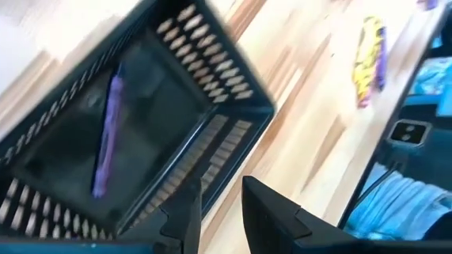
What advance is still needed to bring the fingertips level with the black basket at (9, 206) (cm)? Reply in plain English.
Looking down the gripper's axis, the fingertips are behind the black basket at (9, 206) by 0.8 cm.
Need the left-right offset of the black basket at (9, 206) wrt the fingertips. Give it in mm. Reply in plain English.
The off-center distance of the black basket at (9, 206) from the gripper centerline is 102 mm left.
